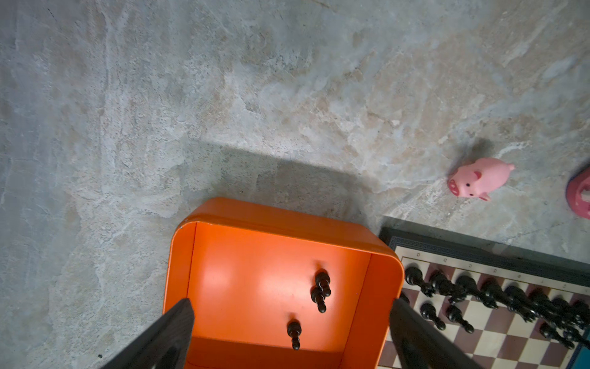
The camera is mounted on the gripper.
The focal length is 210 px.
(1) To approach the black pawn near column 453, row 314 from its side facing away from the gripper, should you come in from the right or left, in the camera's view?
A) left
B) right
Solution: B
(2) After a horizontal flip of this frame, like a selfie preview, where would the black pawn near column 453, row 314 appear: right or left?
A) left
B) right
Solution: A
